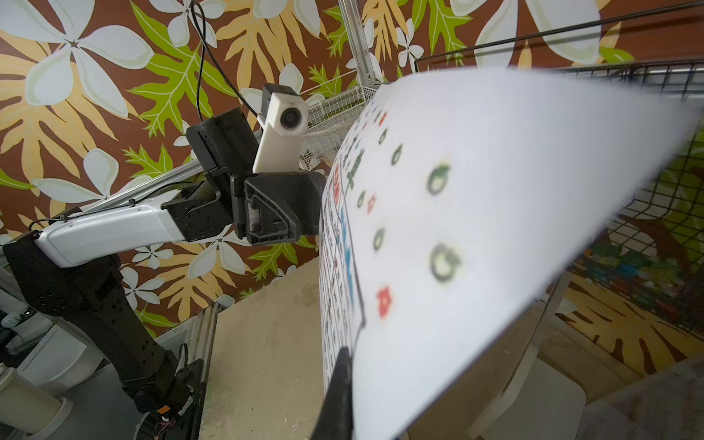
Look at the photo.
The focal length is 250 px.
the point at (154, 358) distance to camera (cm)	49.7
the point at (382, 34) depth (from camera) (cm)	59.1
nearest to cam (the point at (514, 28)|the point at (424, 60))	point at (514, 28)
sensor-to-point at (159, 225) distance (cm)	32.8
